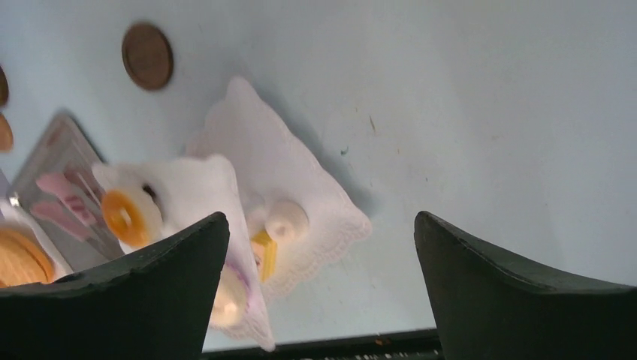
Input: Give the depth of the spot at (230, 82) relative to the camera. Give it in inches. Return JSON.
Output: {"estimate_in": 16.3}
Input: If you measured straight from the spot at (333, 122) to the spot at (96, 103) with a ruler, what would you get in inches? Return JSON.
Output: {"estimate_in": 16.1}
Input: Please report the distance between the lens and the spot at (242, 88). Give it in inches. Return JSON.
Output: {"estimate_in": 16.2}
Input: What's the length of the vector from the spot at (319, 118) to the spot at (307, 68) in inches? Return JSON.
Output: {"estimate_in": 2.3}
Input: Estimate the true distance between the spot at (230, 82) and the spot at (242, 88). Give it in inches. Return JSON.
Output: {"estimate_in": 0.8}
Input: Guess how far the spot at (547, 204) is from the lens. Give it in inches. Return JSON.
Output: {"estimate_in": 12.6}
